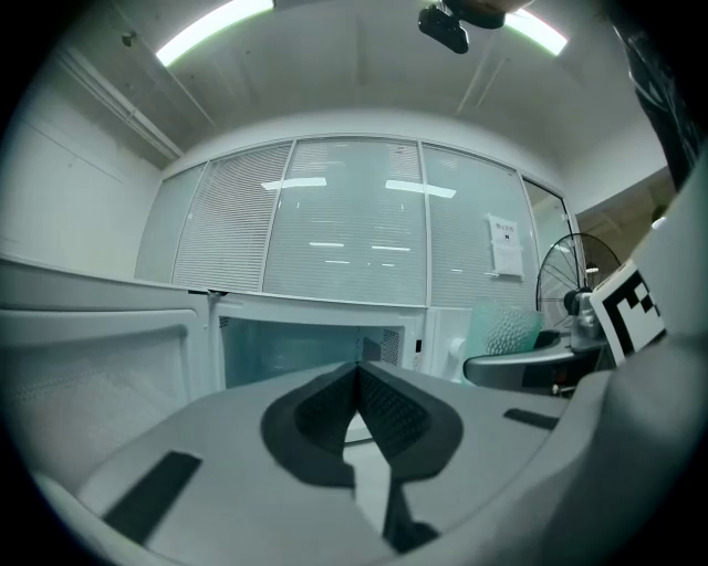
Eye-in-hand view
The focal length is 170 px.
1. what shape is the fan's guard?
The fan's guard is round.
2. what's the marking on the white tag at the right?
Black and white blocky fiducial pattern
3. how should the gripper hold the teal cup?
Grip it gently around the sides and keep it upright in case there's something in it.
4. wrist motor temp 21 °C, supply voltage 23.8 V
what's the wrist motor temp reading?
The wrist motor is at 21 °C.
5. The cup located at <503, 328> and pixel <207, 217>: distance? No need to be exact.
180 centimeters
